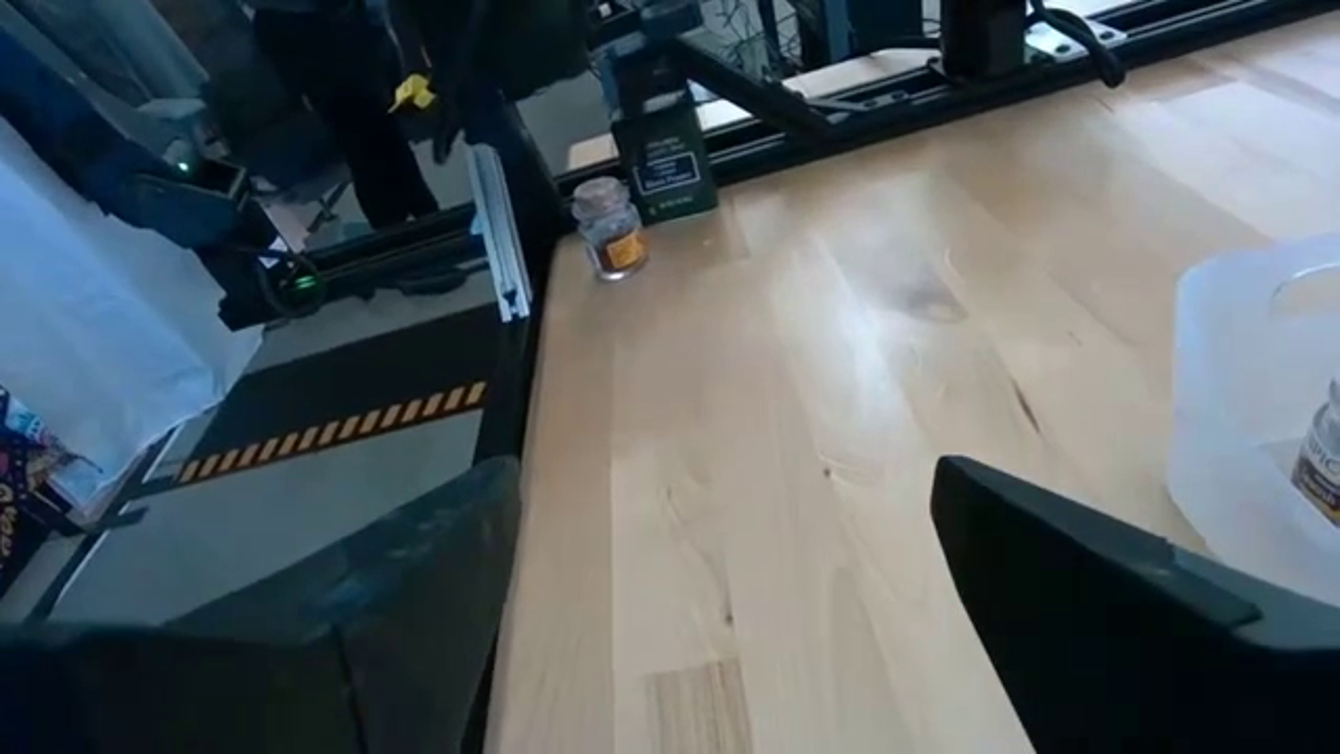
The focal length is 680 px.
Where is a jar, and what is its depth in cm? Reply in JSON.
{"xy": [608, 216], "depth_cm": 43.3}
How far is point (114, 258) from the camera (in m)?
1.981
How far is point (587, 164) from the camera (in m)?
0.562
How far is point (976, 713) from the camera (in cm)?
20.4
